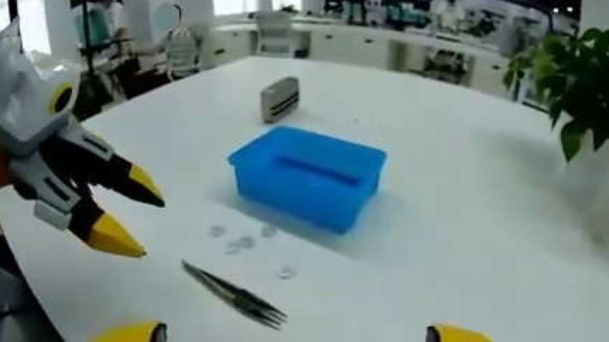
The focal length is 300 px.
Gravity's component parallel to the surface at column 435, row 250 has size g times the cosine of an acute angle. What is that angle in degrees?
90

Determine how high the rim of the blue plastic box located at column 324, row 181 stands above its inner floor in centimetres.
4.9

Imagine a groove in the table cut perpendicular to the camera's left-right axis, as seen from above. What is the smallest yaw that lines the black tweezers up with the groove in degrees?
59

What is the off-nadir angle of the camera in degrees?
58

